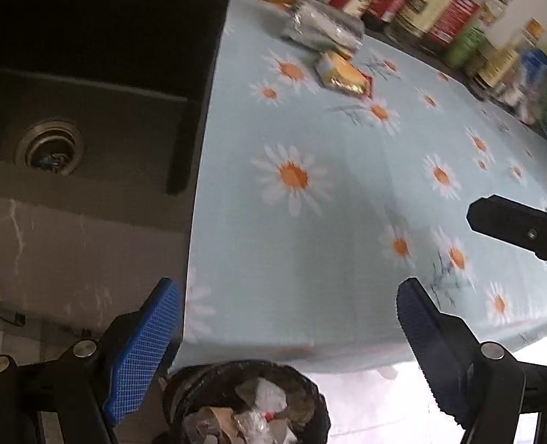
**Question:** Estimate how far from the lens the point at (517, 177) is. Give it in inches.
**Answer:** Depth: 16.8 in.

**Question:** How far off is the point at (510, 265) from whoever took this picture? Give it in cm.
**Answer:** Close to 31.0 cm.

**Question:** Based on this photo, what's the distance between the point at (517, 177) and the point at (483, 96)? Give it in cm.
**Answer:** Estimated: 17.9 cm.

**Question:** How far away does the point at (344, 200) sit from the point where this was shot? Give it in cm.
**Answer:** Close to 25.8 cm.

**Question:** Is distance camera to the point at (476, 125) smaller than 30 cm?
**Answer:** nope

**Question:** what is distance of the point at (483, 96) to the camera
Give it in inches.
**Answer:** About 19.5 in from the camera.

